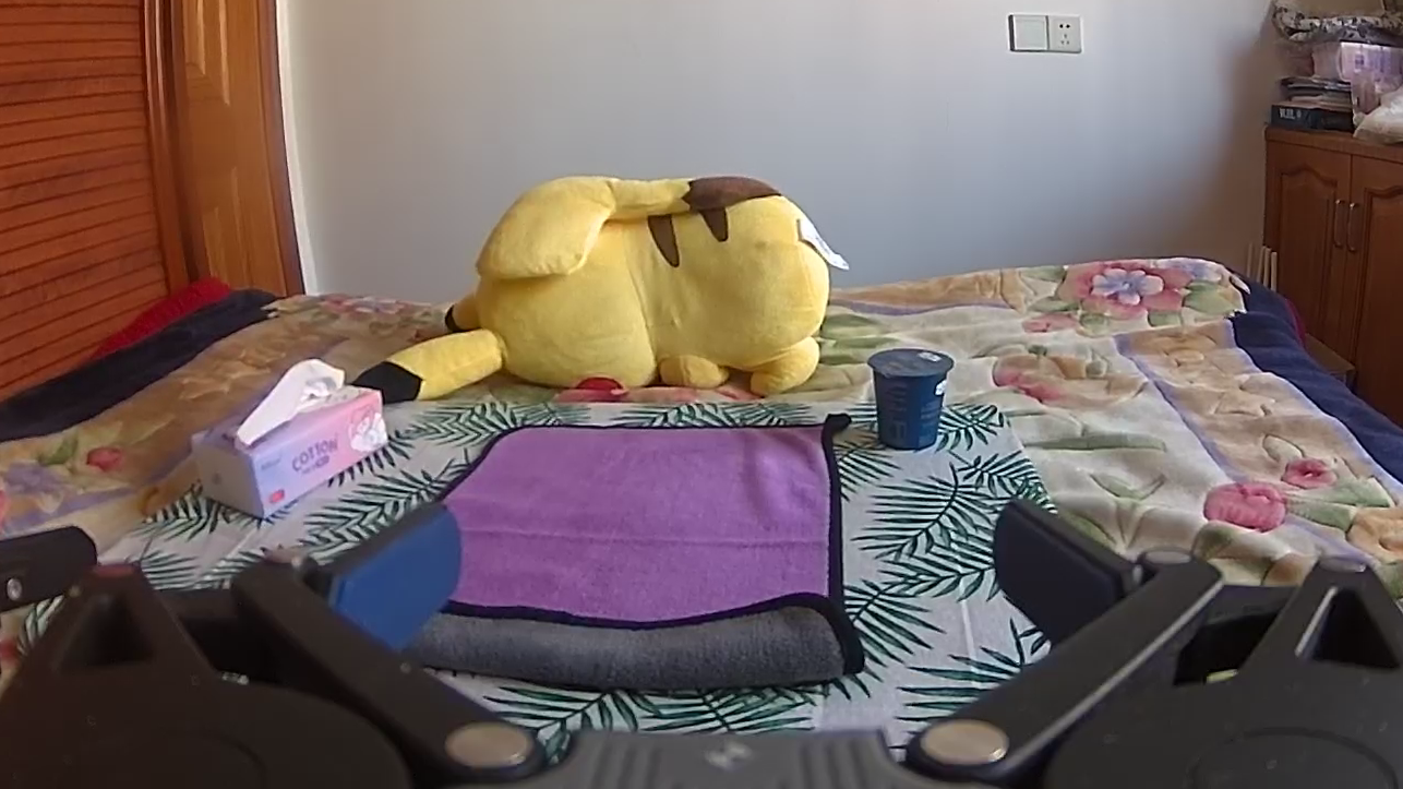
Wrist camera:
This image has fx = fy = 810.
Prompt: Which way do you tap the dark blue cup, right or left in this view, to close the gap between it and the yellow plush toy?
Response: left

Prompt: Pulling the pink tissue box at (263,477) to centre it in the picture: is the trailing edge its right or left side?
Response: left

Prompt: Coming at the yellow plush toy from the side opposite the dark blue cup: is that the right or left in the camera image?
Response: left

